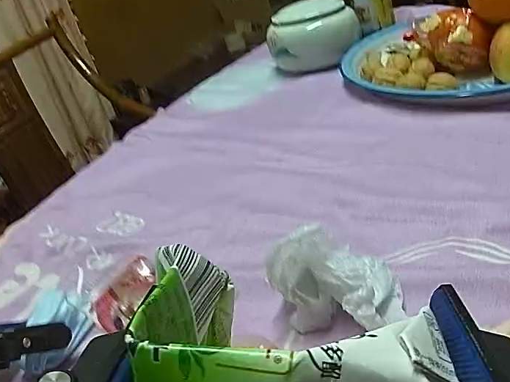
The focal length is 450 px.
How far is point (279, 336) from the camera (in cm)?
24.8
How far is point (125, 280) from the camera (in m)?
0.291
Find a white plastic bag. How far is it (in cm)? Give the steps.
Location: (315, 275)
Edge pixels: (268, 280), (393, 275)
Span in the image = sqrt((393 - 268)^2 + (280 - 275)^2) = 125 px
True span: about 6.5 cm
Distance = focal length * true span / span in the image = 450 * 6.5 / 125 = 23.4 cm
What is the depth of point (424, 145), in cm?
38.1
